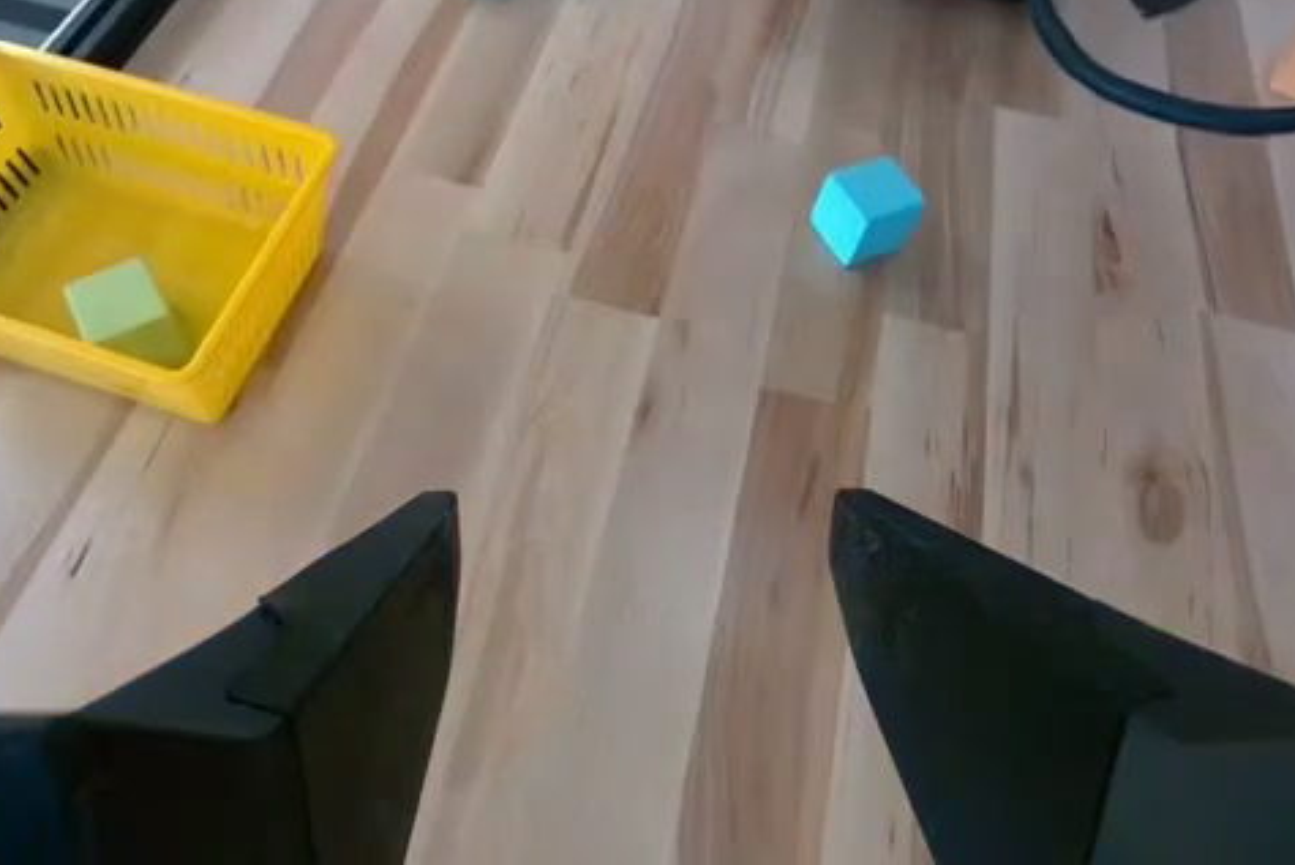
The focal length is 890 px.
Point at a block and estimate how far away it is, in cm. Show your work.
Pixel: (865, 214)
Endpoints: (824, 242), (909, 178)
Size in the image = √((909 − 824)² + (242 − 178)²) = 106 px
Physical size ≈ 4.3 cm
Distance = focal length × physical size ÷ size in the image = 890 × 4.3 ÷ 106 = 36.1 cm
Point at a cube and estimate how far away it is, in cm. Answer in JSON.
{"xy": [126, 323], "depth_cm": 31.5}
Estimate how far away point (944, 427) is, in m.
0.343
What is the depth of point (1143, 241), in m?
0.398
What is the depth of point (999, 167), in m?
0.419
